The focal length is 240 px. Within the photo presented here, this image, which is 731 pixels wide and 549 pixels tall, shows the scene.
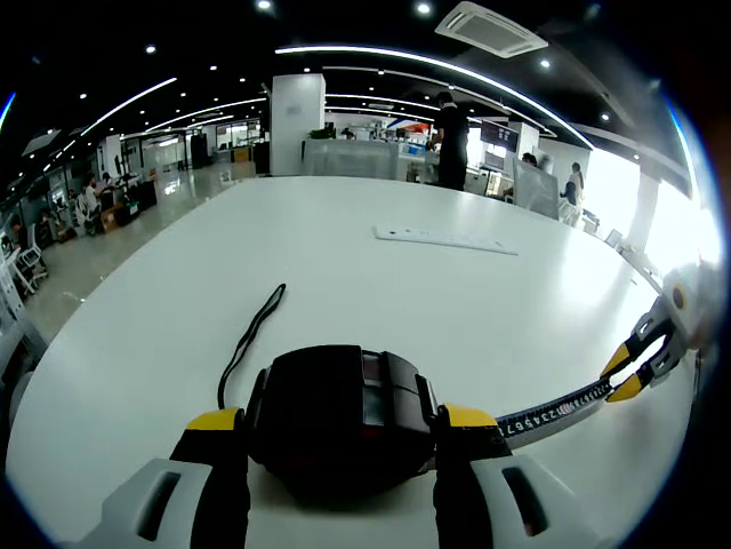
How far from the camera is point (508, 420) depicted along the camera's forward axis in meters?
0.129

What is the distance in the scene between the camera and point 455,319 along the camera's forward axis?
0.755 feet

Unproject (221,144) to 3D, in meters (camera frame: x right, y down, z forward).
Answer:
(-3.403, -3.759, 4.793)

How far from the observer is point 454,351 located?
19.5 cm

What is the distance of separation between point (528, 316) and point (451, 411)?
0.759ft

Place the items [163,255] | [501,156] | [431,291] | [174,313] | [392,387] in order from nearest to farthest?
1. [392,387]
2. [174,313]
3. [431,291]
4. [163,255]
5. [501,156]

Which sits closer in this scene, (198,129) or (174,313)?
(174,313)

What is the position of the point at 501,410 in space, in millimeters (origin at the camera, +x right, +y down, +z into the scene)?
(116, 93, 145)

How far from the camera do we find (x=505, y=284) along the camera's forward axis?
29.6 cm

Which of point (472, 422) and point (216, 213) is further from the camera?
point (216, 213)

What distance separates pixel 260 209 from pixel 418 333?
1.381 feet

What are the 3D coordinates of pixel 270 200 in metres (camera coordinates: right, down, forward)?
(-0.198, -0.215, 0.535)

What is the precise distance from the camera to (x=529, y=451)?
111mm

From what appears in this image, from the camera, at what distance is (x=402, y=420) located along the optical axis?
65mm

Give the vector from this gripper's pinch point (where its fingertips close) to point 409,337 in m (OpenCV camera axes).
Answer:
(0.046, -0.016, 0.091)

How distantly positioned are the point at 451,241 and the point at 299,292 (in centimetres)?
28.4

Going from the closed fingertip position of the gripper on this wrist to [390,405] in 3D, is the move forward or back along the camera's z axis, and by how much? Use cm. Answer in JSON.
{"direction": "back", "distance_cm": 4.7}

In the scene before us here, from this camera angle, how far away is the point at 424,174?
2.965 meters

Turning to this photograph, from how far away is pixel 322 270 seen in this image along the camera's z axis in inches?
11.29

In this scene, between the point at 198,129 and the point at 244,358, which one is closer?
the point at 244,358

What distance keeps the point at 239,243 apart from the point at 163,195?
5410 millimetres

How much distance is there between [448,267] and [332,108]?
6981 millimetres

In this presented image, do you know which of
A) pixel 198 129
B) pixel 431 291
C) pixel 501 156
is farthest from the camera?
pixel 198 129

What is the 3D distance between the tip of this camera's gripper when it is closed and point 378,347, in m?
0.084

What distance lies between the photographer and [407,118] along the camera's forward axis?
5.380 m

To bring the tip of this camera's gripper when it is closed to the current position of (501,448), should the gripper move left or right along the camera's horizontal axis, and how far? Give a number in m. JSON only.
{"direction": "right", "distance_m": 0.049}

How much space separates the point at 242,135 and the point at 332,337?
22.051ft
